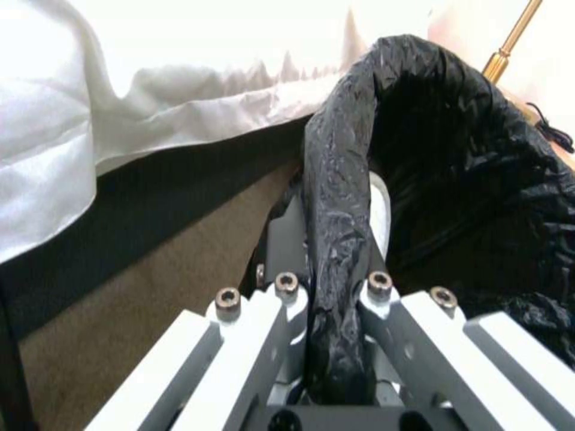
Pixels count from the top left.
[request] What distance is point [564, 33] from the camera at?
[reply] 0.712 m
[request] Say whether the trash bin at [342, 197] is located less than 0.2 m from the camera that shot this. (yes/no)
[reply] yes
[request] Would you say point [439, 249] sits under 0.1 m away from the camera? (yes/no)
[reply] no
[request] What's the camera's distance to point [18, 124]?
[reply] 0.114 m
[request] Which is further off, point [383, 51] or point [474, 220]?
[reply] point [474, 220]
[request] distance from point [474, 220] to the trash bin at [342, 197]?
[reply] 0.157 m
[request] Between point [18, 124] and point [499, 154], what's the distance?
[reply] 0.260 m
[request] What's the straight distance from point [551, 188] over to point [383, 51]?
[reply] 0.132 m
